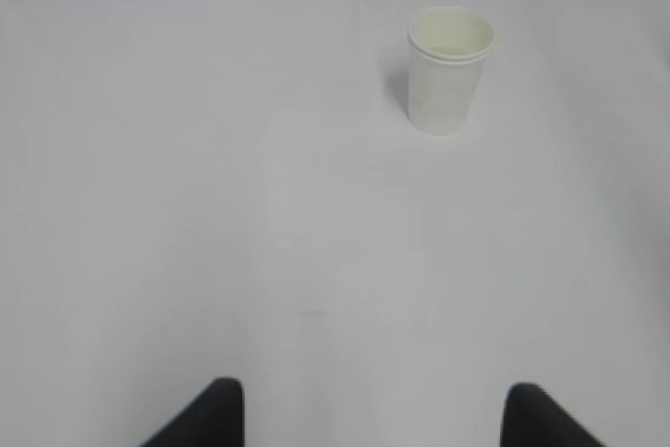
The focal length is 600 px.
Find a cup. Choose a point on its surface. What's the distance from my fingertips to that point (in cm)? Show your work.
Where the fingertips would meet: at (379, 409), depth ≈ 12.0 cm
Cup: at (450, 38), depth ≈ 51.7 cm
Ahead = object depth - fingertip depth = 51.7 - 12.0 = 39.7 cm
Right of the fingertips ≈ 6.8 cm
Down from the fingertips ≈ -21.3 cm
Distance = √(ahead² + right² + down²) = √(39.7² + 6.8² + (-21.3)²) = 45.6 cm
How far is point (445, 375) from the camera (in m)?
0.380
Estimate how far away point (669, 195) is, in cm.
49.2
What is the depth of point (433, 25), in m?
0.508
